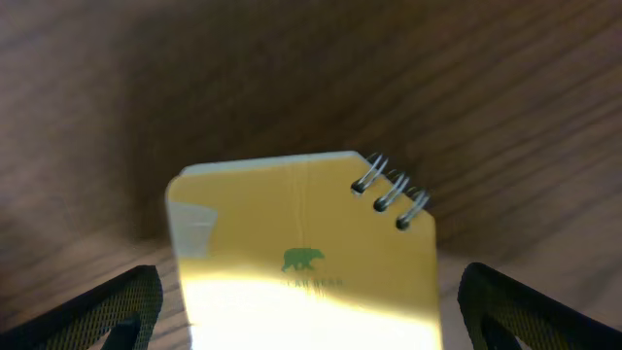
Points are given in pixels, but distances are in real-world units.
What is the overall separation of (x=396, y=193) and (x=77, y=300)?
84 millimetres

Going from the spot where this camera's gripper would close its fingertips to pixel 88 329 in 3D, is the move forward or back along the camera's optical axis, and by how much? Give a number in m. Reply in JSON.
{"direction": "back", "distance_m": 0.028}

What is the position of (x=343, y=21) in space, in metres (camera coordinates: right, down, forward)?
(0.012, -0.050, 0.103)

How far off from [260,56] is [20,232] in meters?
0.108

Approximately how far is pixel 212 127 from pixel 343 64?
0.049m

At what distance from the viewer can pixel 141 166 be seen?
111 mm

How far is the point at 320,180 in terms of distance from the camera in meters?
0.092

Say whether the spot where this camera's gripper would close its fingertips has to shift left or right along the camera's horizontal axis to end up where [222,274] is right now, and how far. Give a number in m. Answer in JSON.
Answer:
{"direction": "left", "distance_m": 0.026}

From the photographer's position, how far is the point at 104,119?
0.108 metres

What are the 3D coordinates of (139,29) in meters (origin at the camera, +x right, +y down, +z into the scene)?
(-0.056, -0.048, 0.103)

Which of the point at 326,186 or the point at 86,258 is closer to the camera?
the point at 326,186

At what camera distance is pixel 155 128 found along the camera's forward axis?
0.357 feet

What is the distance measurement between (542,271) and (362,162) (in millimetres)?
81

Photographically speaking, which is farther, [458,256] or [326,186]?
[458,256]

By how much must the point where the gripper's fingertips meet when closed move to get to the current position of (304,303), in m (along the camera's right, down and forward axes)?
(-0.001, 0.005, 0.002)

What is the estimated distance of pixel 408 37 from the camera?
10.3 centimetres

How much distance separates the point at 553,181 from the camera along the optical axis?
0.108 meters

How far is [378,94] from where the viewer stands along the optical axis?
0.106 m

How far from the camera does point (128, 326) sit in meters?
0.083

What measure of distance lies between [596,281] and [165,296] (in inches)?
6.20

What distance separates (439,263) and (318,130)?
2.54 inches

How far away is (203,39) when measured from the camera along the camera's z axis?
0.341ft

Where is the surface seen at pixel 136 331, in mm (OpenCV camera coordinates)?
(-46, 42, 84)

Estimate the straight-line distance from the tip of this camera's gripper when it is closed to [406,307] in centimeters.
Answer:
3.1
